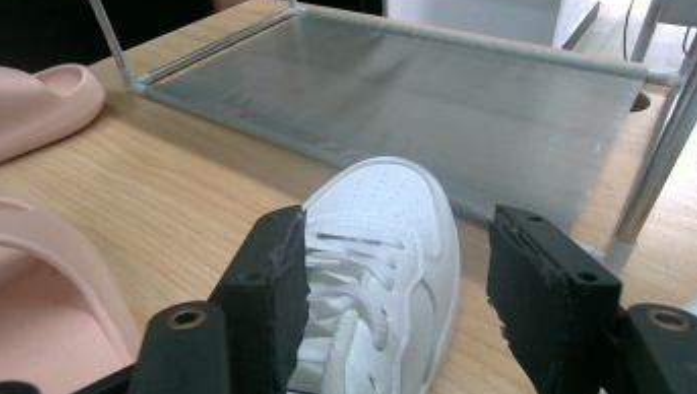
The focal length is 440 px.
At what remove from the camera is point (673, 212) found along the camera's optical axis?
27.8cm

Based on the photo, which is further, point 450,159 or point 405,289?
point 450,159

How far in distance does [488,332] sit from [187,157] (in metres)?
0.276

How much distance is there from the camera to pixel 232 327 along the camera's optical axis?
0.243 feet

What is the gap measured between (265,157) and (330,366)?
0.901 ft

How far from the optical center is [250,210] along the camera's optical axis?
12.49 inches

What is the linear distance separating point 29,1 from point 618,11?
2.367 m

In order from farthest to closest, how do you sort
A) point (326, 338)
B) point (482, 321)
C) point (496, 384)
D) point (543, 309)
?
1. point (482, 321)
2. point (496, 384)
3. point (326, 338)
4. point (543, 309)

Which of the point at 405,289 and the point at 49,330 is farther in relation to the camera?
the point at 49,330

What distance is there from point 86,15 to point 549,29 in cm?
146.6

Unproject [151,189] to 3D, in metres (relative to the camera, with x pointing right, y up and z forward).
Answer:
(-0.152, 0.005, 0.346)

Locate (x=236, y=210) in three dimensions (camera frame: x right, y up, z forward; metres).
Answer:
(-0.080, -0.010, 0.319)

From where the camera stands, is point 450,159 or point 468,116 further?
point 468,116

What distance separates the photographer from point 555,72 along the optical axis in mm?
427

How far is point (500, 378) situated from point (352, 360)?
127 millimetres

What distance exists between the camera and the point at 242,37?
0.565 metres

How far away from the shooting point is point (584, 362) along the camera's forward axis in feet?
0.238

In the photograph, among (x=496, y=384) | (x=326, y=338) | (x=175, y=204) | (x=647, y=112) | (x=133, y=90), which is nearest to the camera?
(x=326, y=338)

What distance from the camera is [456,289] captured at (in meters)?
0.215

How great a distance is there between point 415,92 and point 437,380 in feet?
0.927

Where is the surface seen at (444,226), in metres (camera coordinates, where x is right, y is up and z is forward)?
(0.047, -0.015, 0.215)

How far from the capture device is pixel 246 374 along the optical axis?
76 mm

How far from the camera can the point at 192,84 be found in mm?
475
